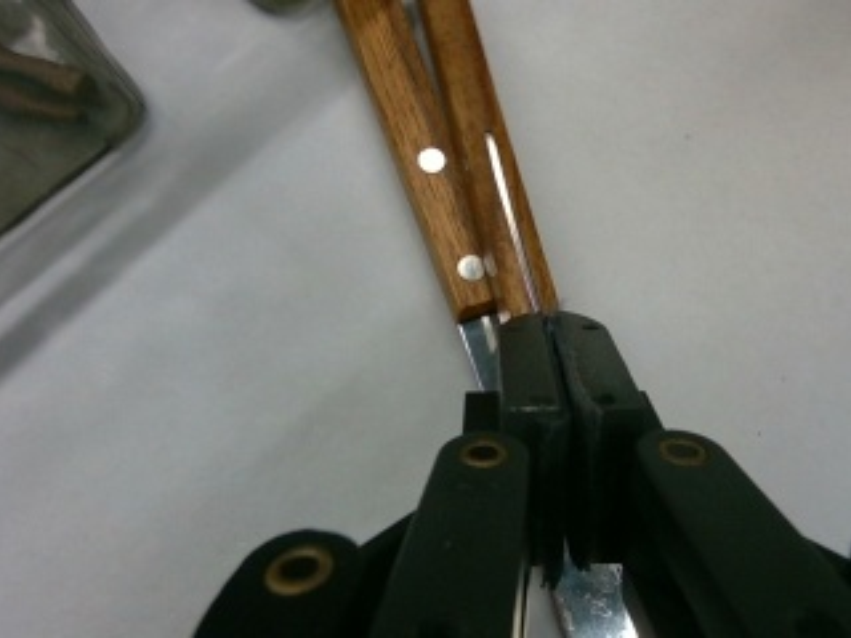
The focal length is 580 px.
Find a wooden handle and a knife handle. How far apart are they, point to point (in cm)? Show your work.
Wooden handle: at (498, 195), depth ~ 12.6 cm
Knife handle: at (394, 54), depth ~ 13.6 cm
Offset across the image ~ 4.3 cm
Depth offset = 13.6 - 12.6 = 1.0 cm
Distance = sqrt(offset across the image**2 + depth offset**2) = sqrt(4.3**2 + 1.0**2) = 4.4 cm
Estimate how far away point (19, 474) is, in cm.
11.4
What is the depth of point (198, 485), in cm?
11.6
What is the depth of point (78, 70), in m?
0.115
